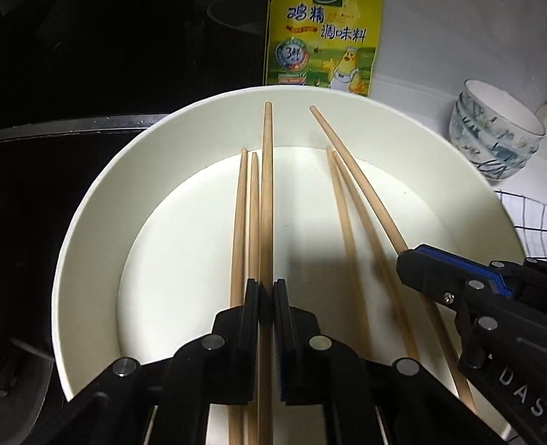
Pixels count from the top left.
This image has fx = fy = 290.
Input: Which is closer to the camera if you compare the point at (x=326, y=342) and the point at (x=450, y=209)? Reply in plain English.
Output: The nearer one is the point at (x=326, y=342).
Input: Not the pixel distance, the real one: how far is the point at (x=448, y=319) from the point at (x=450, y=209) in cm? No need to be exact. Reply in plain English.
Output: About 9 centimeters apart.
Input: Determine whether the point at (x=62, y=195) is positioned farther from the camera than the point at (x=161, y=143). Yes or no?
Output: Yes.
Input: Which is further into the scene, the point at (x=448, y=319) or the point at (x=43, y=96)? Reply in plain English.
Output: Looks like the point at (x=43, y=96).
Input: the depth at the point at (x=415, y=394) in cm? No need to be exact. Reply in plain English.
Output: Roughly 6 centimeters from the viewpoint.
